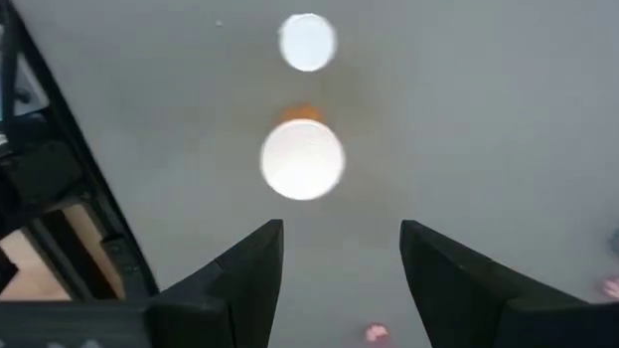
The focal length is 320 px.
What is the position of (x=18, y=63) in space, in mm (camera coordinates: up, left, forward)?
(66, 174, 193)

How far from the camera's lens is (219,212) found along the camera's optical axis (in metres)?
0.26

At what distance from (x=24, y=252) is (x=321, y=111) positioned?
0.26m

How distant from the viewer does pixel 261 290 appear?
0.250ft

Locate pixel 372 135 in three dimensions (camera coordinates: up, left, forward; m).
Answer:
(0.028, -0.046, 0.237)

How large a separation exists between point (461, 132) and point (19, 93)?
293 mm

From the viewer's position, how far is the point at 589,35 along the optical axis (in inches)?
8.36

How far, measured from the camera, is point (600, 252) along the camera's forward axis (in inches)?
11.19

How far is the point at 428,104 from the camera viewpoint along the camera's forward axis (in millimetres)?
228

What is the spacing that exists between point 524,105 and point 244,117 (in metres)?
0.20

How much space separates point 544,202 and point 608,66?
0.11 metres

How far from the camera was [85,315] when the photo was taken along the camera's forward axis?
0.114 feet

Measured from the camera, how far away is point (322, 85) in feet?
0.73

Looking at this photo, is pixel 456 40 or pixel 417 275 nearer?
pixel 417 275

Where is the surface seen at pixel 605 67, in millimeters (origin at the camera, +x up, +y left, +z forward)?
(75, -207, 220)

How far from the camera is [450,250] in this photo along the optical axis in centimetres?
8.0

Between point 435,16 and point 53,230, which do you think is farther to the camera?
point 53,230

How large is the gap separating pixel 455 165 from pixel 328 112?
108mm

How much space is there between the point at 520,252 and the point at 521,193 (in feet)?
0.20

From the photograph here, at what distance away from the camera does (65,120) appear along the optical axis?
215 mm

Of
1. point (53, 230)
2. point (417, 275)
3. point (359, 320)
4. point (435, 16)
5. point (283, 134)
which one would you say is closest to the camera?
point (417, 275)

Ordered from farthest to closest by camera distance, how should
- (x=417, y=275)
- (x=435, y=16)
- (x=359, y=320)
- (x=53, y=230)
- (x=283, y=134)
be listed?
(x=359, y=320) → (x=53, y=230) → (x=435, y=16) → (x=283, y=134) → (x=417, y=275)
